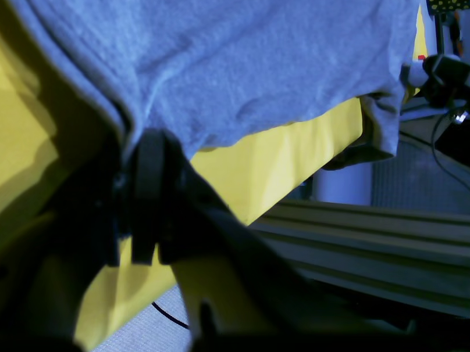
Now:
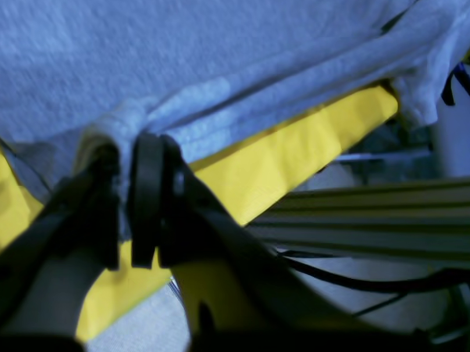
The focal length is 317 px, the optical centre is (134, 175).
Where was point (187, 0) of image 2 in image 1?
out of view
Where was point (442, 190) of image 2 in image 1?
[422, 222]
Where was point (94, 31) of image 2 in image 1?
out of view
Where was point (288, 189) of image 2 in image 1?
[292, 187]
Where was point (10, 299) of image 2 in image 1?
on the gripper
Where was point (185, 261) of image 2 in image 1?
on the gripper
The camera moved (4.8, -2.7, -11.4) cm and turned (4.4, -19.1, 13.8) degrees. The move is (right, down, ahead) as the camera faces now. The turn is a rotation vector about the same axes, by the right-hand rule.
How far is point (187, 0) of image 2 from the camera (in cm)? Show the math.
Match in image 1: out of view, so can't triangulate
Depth ~ 27.3 cm
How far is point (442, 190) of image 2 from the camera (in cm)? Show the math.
Match in image 1: (422, 222)
Lens distortion: too large to triangulate
Depth ~ 28.9 cm
